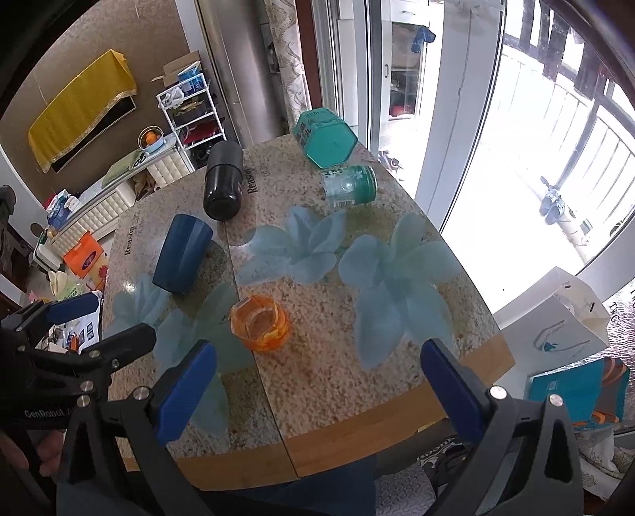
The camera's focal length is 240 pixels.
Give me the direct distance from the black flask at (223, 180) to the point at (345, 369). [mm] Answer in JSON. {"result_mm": 350}
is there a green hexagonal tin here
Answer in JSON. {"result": true}
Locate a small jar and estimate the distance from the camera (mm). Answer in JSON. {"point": [349, 185], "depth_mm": 352}
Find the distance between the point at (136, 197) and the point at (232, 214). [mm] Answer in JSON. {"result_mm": 1837}
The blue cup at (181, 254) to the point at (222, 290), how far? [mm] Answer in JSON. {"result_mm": 85}
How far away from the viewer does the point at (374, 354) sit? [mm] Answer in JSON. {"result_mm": 283}
